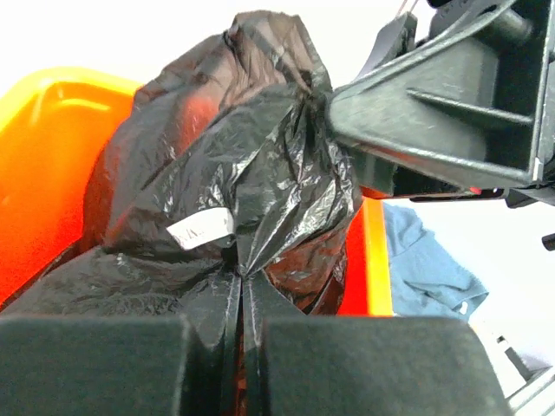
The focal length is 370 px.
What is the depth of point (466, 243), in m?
0.801
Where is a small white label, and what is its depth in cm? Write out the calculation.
Position in the image: (199, 230)
Edges: (173, 238), (233, 217)
Size in pixels = sqrt((233 - 173)^2 + (238 - 217)^2) = 64 px
Physical size: about 2.2 cm
Depth = focal length * physical size / size in pixels = 370 * 2.2 / 64 = 12.7 cm
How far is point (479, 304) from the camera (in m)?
0.756
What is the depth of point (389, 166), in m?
0.189
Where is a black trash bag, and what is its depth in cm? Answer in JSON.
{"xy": [244, 165], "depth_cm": 12.5}
